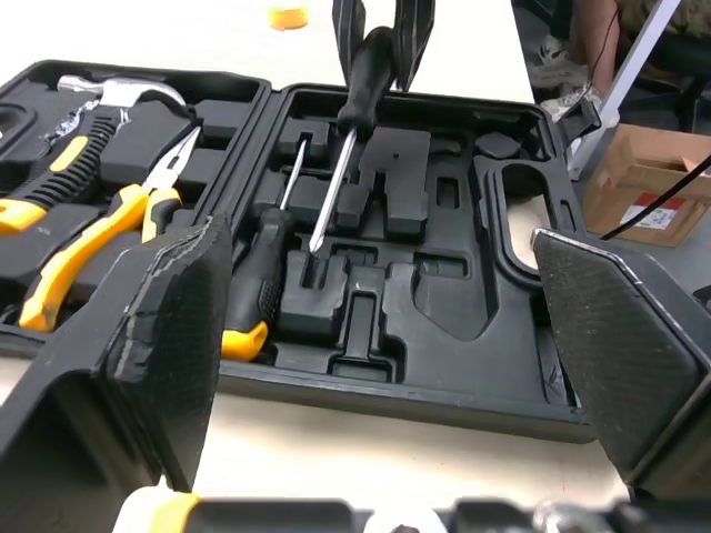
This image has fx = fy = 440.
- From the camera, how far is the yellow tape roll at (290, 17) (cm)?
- 47.8 cm
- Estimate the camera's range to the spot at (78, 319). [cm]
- 5.9 cm
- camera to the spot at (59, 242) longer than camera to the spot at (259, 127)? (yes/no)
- no
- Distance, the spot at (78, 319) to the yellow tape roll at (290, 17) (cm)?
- 50.4 cm
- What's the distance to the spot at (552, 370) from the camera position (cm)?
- 18.9 cm
